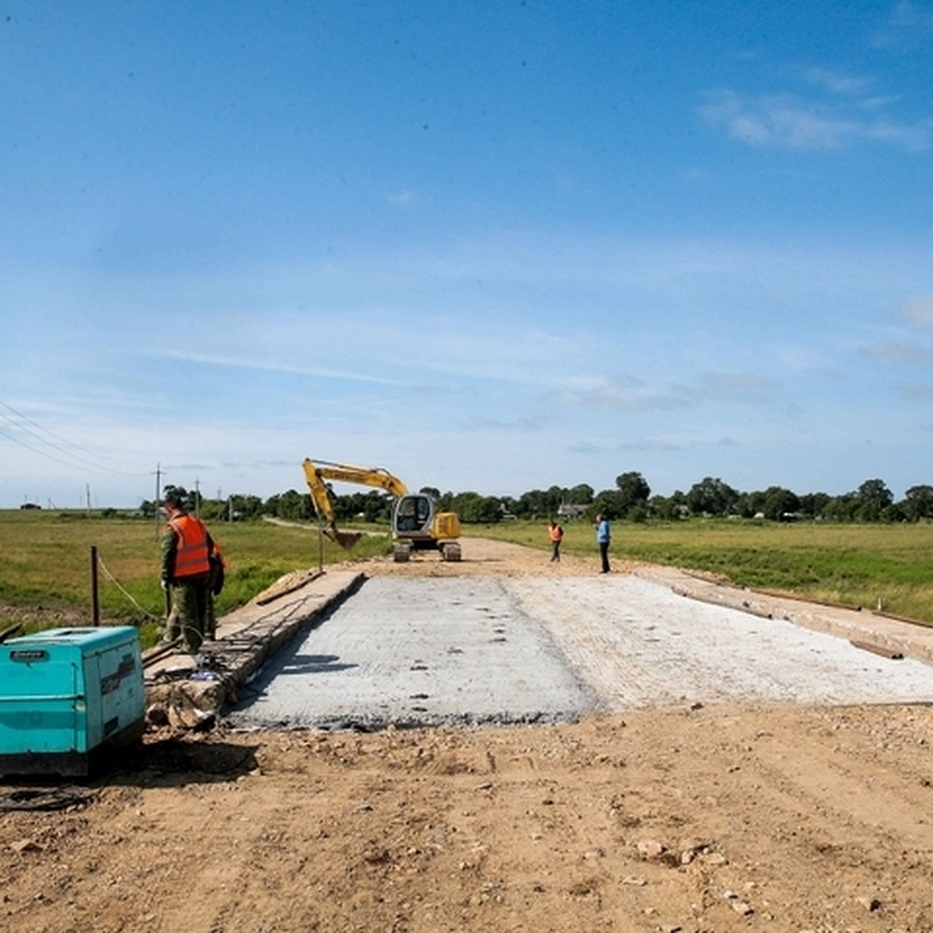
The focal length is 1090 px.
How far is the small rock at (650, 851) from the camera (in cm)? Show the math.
Edge pixels: (636, 849), (667, 849)
True size: about 13.9 cm
Apparent size = 667 - 636 = 31 px
Distance = focal length * true size / apparent size = 1090 * 13.9 / 31 = 488.7 cm
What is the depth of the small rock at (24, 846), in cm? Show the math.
Edge pixels: (10, 848), (39, 844)
True size: about 13.3 cm
Apparent size = sqrt((39 - 10)^2 + (848 - 844)^2) = 29 px
Distance = focal length * true size / apparent size = 1090 * 13.3 / 29 = 499.9 cm
